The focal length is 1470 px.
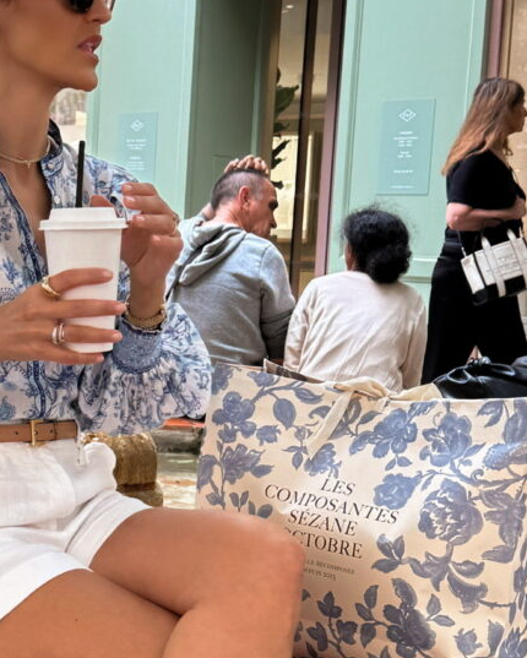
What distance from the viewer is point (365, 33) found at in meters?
9.95

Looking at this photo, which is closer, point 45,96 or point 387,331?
point 45,96

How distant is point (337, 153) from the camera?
33.9 feet

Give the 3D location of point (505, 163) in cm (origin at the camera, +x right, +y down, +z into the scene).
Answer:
(101, -69, 644)

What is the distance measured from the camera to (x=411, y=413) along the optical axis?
2.05 m

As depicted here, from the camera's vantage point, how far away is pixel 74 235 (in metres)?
1.83

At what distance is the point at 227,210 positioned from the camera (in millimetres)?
6148

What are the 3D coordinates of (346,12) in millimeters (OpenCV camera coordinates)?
(536, -2092, 10175)

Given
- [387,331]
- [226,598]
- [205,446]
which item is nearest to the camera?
[226,598]

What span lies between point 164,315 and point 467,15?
24.9 feet

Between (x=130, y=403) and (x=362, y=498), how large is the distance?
1.50 ft

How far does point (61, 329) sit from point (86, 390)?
0.42m

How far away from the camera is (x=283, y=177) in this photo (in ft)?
38.8

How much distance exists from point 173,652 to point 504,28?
8211 mm

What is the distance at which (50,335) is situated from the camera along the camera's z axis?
189 cm

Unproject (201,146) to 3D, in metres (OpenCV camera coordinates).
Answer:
(-0.46, -1.33, 11.01)

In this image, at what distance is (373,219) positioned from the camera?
5.86 m

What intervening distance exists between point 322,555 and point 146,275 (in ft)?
1.61

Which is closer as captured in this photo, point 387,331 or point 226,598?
point 226,598

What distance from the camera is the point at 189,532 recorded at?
6.49 feet

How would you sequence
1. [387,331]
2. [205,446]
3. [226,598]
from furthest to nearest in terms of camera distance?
[387,331]
[205,446]
[226,598]

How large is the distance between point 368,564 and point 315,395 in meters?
0.26

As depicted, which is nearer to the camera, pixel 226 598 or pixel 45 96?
pixel 226 598
